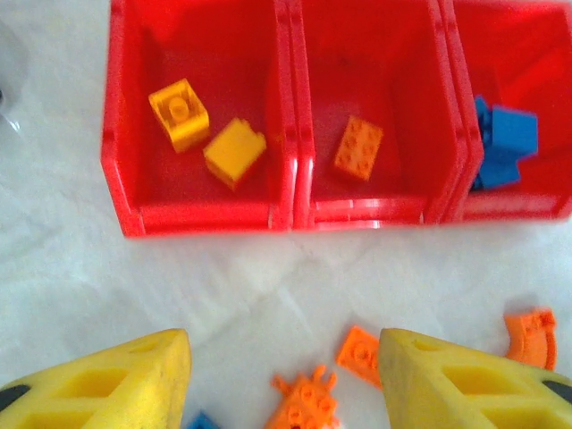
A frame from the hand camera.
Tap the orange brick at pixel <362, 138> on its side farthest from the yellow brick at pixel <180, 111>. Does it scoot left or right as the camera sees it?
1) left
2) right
1)
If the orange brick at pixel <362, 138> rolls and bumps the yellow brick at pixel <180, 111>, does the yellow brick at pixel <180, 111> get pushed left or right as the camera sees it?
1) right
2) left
2)
